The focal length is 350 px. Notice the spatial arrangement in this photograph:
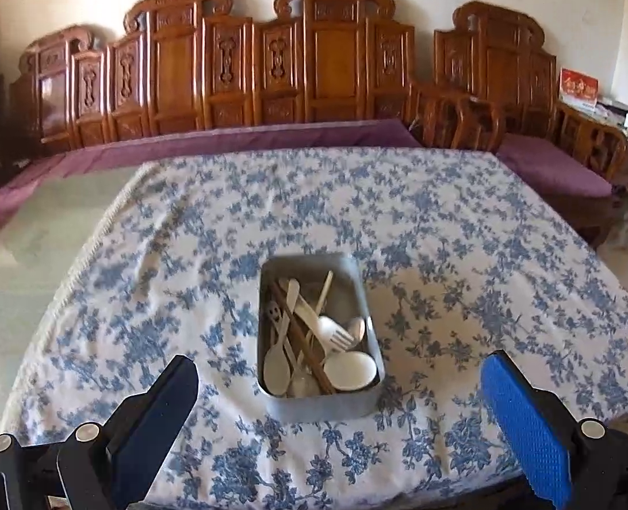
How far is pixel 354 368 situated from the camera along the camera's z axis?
35.8 centimetres

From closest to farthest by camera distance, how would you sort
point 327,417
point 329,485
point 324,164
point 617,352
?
point 329,485 < point 327,417 < point 617,352 < point 324,164

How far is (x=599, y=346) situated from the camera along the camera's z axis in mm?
368

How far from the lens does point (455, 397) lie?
1.122ft

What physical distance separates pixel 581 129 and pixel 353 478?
5.596ft

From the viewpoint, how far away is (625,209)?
1280 millimetres

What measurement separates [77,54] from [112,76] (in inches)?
10.39

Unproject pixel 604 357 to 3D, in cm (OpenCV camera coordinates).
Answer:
(40.0, 14.4, 35.2)

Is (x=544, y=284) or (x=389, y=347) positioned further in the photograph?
(x=544, y=284)

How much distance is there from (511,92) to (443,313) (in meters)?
1.50

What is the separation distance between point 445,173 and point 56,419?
2.891ft

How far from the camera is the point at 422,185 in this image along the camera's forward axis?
737 mm

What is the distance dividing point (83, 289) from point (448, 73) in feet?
5.21

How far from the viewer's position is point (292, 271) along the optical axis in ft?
1.54

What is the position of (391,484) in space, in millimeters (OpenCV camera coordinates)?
(68, 212, 271)

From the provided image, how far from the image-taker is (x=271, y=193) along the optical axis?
2.314 feet

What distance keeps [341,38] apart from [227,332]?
1362 millimetres

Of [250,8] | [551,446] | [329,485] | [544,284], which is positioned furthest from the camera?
[250,8]

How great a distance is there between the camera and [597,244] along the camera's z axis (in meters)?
1.19

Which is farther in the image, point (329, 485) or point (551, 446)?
point (329, 485)

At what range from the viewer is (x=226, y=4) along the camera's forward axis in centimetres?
120.7

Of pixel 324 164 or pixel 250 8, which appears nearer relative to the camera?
pixel 324 164

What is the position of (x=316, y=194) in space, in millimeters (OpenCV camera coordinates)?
(3, -122, 700)
